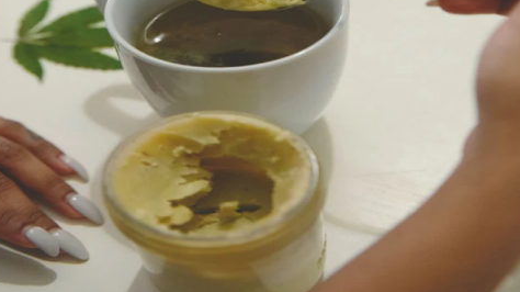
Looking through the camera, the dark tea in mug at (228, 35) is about 450 millimeters away.
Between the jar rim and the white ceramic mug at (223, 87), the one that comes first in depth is the jar rim.
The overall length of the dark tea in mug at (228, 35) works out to 84 millimeters.
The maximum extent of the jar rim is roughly 74 millimeters.
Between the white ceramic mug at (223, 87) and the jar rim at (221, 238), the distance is 80 millimeters.
